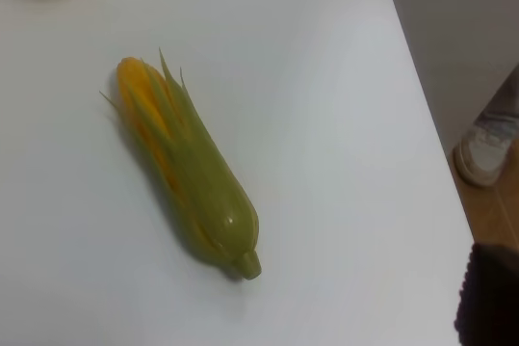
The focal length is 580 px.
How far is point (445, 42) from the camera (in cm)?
96.2
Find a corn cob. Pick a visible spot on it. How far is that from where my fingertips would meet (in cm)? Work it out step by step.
Where the fingertips would meet: pixel (231, 291), depth ~ 12.0 cm
Corn cob: pixel (188, 167), depth ~ 38.3 cm
Forward = object depth - fingertip depth = 38.3 - 12.0 = 26.3 cm
Right of the fingertips ~ -1.8 cm
Down from the fingertips ~ -1.4 cm
Straight-line distance = sqrt(forward**2 + right**2 + down**2) = sqrt(26.3**2 + (-1.8)**2 + (-1.4)**2) = 26.4 cm
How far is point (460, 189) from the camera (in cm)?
131.2
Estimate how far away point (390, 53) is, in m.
0.515
